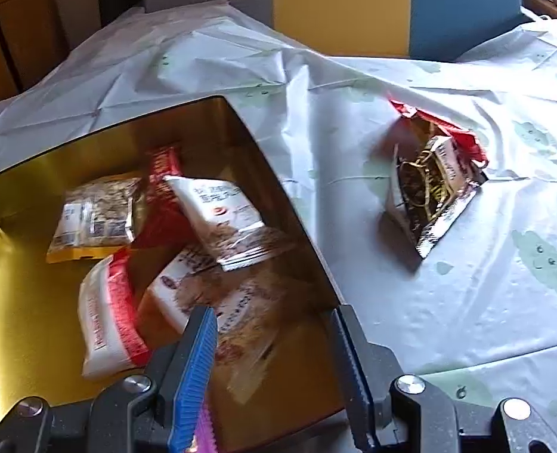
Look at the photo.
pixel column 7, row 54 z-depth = 85.4 centimetres
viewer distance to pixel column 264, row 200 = 26.3 centimetres
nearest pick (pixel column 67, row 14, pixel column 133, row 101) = pixel column 133, row 101
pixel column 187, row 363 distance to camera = 8.7 centimetres
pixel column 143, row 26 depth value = 69.6 centimetres
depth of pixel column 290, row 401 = 18.3 centimetres
